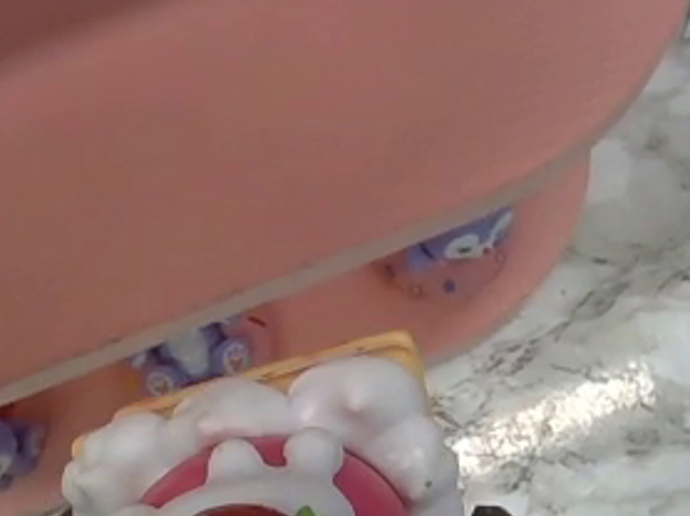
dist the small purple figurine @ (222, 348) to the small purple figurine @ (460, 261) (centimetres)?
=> 9.4 cm
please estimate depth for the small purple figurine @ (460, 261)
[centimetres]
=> 36.0 cm
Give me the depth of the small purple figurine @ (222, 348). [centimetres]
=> 36.5 cm
